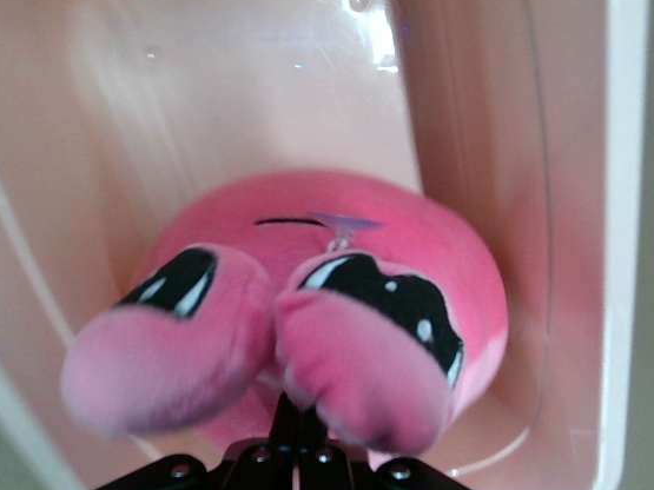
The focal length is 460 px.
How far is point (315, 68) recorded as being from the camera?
0.822ft

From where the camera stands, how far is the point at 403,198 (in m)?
0.191

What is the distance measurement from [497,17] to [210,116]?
0.503ft

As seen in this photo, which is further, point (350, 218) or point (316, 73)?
point (316, 73)

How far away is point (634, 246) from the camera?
16.4cm

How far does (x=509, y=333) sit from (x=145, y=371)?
19.0 centimetres

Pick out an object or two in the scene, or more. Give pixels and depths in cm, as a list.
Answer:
- tub wall [570,207]: 17.6 cm
- toy [347,328]: 12.2 cm

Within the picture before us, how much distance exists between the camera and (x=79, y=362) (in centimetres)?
12.0

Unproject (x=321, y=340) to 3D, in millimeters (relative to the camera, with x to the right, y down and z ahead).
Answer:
(-2, 26, 122)

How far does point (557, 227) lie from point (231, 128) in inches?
6.94

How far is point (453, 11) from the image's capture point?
0.713 ft

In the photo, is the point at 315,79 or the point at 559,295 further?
the point at 315,79

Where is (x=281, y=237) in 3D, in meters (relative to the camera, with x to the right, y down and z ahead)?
(-0.017, -0.003, 0.166)

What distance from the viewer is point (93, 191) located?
0.245 meters

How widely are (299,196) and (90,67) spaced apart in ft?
0.474

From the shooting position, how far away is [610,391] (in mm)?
183

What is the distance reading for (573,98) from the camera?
0.535ft

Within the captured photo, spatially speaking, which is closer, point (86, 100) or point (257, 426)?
point (257, 426)
